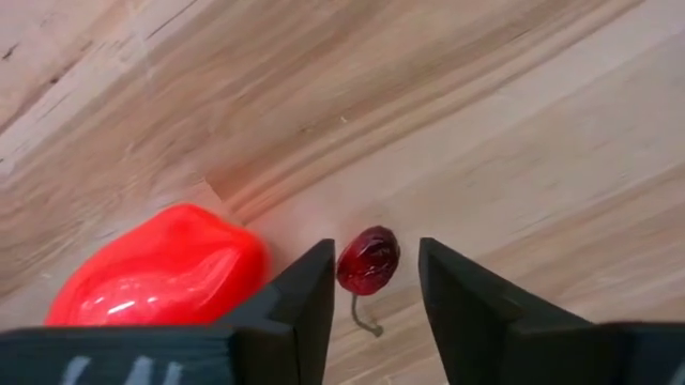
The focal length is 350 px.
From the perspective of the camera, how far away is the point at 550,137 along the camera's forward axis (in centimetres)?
11.0

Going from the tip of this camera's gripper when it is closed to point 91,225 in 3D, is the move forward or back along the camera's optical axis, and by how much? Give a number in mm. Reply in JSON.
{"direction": "forward", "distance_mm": 20}

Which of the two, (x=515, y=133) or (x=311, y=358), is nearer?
(x=311, y=358)

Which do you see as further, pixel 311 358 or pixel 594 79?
pixel 594 79

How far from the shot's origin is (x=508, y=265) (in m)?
0.126

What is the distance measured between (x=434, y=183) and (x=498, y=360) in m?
0.066

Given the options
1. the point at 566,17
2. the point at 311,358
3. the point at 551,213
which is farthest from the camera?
the point at 551,213

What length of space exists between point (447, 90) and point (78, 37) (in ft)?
0.368

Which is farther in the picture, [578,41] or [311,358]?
[578,41]

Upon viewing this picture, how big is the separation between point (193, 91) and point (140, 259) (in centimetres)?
5.3

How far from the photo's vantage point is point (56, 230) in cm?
13.1

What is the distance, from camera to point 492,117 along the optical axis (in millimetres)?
109

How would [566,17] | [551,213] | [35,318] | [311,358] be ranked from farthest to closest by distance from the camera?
[35,318], [551,213], [566,17], [311,358]

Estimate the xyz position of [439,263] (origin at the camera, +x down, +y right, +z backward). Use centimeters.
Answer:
(1.7, 2.3, -8.6)

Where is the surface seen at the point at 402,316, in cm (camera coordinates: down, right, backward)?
(4.8, 2.2, -13.8)

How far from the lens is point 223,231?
96 millimetres

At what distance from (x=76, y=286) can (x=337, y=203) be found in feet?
0.252

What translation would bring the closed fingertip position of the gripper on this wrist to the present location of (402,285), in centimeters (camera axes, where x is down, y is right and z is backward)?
(1.6, 1.0, -2.3)

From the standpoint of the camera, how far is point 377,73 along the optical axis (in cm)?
10.6

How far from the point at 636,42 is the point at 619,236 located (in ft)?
0.208

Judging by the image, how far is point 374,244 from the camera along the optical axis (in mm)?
113

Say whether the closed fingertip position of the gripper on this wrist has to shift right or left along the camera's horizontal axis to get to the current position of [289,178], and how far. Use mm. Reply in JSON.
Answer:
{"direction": "left", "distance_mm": 31}

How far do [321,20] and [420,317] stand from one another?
11.1cm

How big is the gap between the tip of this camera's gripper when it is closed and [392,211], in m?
0.019

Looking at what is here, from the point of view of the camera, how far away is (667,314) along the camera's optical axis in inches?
5.13

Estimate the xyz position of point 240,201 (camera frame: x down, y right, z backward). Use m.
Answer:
(0.002, -0.038, -0.122)

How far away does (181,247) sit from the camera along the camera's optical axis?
9.0 centimetres
